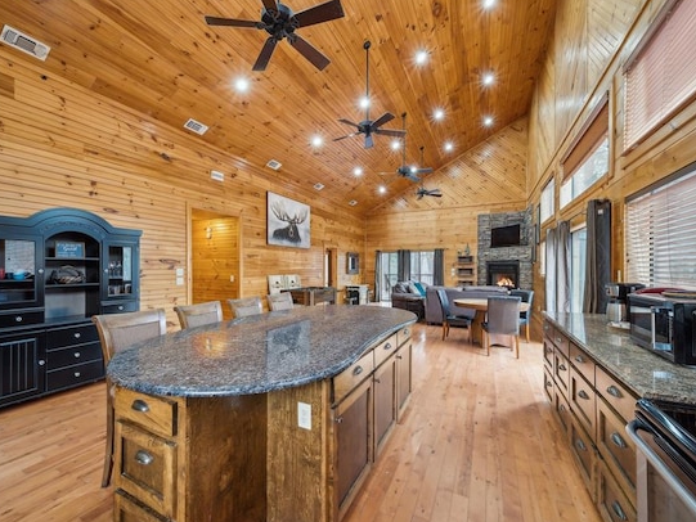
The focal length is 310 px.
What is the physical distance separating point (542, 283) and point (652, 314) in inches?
216

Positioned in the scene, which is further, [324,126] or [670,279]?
[324,126]

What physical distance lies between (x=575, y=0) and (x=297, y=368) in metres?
5.71

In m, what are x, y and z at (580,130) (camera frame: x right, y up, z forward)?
(2.86, 1.62, 4.02)

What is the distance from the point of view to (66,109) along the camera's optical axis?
339cm

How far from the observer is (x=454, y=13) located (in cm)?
444

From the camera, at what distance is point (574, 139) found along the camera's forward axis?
4298mm

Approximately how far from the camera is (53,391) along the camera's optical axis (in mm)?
3067

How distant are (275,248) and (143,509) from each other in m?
6.00

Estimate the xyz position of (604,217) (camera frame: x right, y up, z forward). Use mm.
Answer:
(2454, 417, 3156)

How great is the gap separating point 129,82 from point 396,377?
4.46 m

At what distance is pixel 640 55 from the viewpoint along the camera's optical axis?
2.67 meters

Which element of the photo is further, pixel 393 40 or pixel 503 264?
pixel 503 264

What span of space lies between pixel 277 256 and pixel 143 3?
4825 mm

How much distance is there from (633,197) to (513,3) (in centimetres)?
370

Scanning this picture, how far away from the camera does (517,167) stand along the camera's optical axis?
31.0ft

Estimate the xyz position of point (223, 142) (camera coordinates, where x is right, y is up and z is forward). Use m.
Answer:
(-2.13, 2.02, 5.21)

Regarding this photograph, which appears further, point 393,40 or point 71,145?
point 393,40

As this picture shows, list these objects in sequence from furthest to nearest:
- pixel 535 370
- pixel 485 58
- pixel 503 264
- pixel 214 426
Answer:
pixel 503 264 → pixel 485 58 → pixel 535 370 → pixel 214 426

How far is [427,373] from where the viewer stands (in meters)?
4.12

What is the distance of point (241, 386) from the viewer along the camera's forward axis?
115 cm

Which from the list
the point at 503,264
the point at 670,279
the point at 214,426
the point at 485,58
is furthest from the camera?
the point at 503,264

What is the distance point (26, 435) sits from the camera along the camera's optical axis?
2429mm
